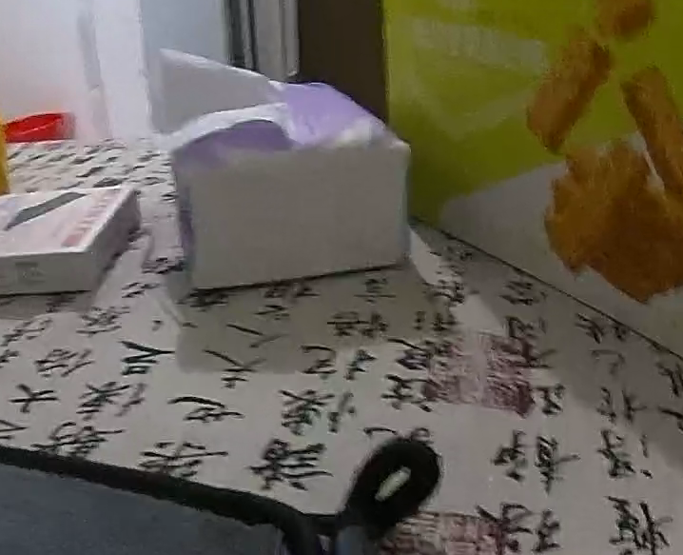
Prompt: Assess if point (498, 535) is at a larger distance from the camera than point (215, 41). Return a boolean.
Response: false

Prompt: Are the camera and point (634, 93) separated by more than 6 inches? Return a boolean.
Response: true

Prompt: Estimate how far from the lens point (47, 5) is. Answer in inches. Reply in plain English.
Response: The estimated depth of point (47, 5) from the camera is 102.5 inches.

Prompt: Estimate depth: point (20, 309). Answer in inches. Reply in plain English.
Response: Along the camera's viewing axis, point (20, 309) is 12.1 inches out.

